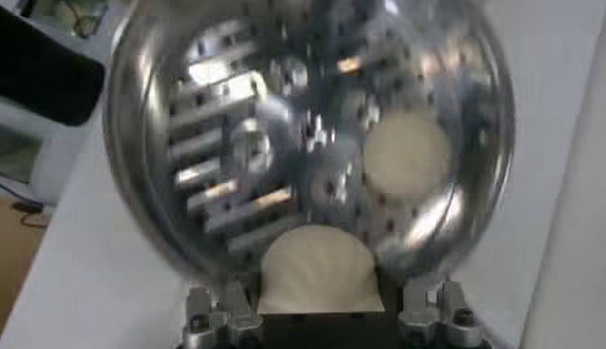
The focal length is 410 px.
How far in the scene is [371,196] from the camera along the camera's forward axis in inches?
14.00

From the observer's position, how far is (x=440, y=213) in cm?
33.4

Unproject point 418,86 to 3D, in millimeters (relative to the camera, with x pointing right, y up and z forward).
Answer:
(105, 80, 370)

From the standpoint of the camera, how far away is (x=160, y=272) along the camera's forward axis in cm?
47.5

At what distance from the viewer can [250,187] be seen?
0.349 m

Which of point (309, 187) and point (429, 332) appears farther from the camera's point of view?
point (309, 187)

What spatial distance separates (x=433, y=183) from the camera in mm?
320

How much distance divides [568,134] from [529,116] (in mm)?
62

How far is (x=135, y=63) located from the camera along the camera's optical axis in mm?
310

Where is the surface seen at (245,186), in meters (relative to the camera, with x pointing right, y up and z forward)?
(-0.049, -0.010, 0.348)

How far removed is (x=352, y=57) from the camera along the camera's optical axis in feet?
1.222

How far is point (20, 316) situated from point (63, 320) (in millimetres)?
48

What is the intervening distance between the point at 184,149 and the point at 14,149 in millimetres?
992

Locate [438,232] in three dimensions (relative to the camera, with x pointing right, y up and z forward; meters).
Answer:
(0.109, -0.047, 0.322)

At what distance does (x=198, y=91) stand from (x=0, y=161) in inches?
38.48

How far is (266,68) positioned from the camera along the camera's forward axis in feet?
1.197

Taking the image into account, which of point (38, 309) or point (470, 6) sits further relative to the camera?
point (38, 309)

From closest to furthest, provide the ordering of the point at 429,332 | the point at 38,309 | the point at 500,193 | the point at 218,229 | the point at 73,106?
the point at 429,332, the point at 500,193, the point at 218,229, the point at 38,309, the point at 73,106

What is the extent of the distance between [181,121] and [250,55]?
8.4cm

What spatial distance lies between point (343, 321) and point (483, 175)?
0.200 meters

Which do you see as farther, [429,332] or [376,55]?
[376,55]

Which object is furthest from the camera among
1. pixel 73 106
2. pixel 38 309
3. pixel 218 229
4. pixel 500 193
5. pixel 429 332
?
pixel 73 106

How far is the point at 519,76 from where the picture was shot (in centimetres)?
55.0
